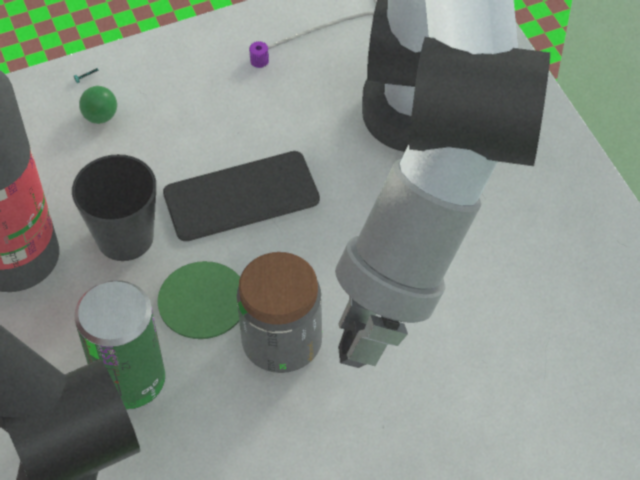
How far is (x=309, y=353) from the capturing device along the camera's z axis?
126.9 cm

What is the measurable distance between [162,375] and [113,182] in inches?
8.21

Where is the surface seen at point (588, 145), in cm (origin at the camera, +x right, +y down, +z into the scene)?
(27.8, -9.8, 143.3)

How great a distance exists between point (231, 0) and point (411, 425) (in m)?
1.604

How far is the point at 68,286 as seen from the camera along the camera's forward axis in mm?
1341

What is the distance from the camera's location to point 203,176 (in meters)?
1.406

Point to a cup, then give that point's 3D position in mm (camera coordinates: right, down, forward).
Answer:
(117, 198), at (-200, -41, 1366)

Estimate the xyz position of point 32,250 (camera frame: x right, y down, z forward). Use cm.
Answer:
(-27.0, 1.0, 130.2)

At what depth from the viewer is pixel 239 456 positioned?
1235 millimetres

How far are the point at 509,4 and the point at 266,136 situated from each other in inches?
18.89

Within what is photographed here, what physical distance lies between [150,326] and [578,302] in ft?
1.364

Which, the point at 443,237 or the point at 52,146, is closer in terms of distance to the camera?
the point at 443,237

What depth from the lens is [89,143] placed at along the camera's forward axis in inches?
56.80

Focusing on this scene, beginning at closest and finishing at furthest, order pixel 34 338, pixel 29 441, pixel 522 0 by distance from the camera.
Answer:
pixel 29 441
pixel 34 338
pixel 522 0

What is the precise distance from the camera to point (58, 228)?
1.381 meters

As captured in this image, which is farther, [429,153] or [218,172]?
[218,172]

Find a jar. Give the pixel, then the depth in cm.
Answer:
(280, 312), 120.4 cm

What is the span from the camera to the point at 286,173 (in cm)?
140.6

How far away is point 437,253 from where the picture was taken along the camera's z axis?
1041mm
